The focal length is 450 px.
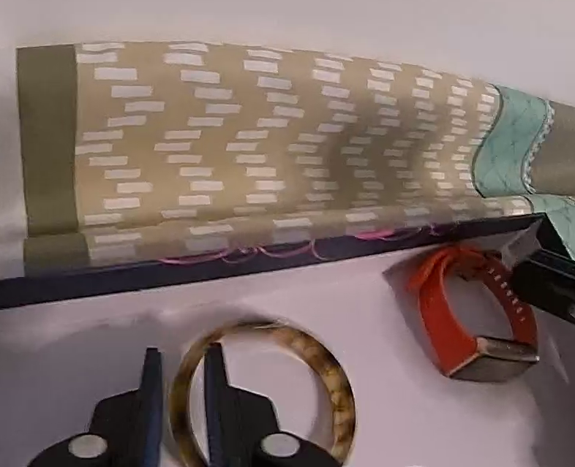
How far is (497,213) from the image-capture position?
0.208 meters

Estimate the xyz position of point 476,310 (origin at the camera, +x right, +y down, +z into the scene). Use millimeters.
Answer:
(94, 35, 203)

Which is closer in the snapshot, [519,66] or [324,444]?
[324,444]

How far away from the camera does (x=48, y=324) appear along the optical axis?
0.116 m

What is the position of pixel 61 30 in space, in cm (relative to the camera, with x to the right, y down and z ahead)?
(-8.2, -8.0, 14.4)

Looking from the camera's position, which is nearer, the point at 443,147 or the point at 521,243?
the point at 521,243

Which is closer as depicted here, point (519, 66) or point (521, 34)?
point (521, 34)

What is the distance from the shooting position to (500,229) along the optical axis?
0.704 ft

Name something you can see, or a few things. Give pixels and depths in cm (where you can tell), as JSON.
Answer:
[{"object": "orange watch", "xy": [436, 316], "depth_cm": 17.5}, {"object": "tortoiseshell bangle", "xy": [333, 389]}, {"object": "white floor", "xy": [48, 374], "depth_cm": 11.4}]

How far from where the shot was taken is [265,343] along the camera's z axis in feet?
0.491

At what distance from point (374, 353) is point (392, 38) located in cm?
16.2

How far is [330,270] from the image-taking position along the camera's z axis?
16.7cm

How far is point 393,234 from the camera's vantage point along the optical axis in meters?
0.168

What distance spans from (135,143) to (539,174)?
1.205 ft

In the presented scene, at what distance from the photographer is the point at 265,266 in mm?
147

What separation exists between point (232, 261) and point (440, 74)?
7.57 inches

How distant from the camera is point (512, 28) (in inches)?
10.14

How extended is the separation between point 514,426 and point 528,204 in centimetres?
14.6
